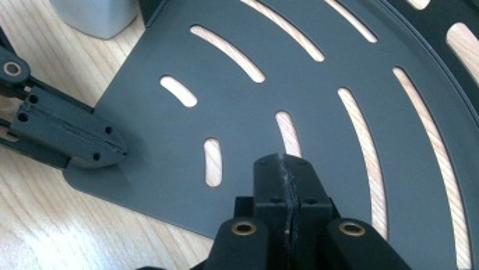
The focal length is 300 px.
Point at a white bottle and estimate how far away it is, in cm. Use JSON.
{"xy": [101, 17], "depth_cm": 15.8}
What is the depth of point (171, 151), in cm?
14.7
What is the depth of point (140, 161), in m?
0.14
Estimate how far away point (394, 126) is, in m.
0.16
